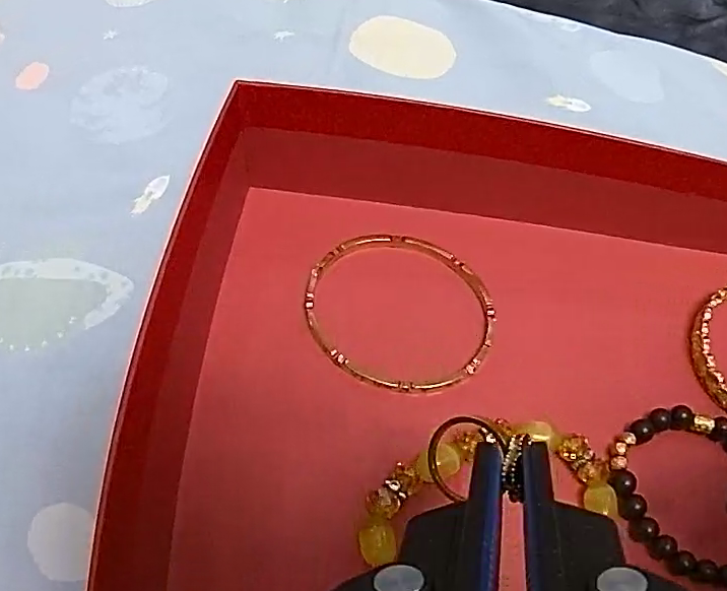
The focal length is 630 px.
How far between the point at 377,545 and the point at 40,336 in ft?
0.42

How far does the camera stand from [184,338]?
0.17 meters

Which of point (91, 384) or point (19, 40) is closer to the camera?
point (91, 384)

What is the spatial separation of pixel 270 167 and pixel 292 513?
0.376 feet

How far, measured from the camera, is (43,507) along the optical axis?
0.16m

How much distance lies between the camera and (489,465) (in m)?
0.11

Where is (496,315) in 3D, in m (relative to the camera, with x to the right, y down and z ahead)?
(0.043, 0.007, 0.202)

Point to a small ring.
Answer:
[454, 444]

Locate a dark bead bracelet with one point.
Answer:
(647, 502)

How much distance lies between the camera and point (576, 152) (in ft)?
0.63

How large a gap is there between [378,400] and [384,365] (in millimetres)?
12

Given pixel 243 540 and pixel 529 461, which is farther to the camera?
pixel 243 540

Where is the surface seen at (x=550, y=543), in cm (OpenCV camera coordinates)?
(2.7, 3.8, 8.6)

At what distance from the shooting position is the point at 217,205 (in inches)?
7.42

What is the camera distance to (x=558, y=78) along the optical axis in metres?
0.28

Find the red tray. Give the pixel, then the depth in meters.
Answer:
(160, 287), 0.149 meters

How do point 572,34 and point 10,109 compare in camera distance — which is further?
point 572,34

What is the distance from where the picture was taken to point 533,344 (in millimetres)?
197

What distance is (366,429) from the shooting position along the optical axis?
0.18m

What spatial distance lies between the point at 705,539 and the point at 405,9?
27.3cm
